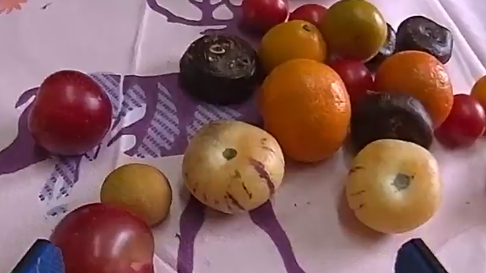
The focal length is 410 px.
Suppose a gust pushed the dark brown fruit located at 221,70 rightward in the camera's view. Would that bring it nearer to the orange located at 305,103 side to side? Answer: yes
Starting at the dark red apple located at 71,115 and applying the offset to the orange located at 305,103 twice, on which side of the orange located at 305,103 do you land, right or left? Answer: right
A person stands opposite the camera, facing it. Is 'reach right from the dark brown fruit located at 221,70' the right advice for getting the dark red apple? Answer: yes
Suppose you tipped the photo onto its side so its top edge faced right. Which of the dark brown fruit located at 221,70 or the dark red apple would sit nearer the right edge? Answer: the dark brown fruit
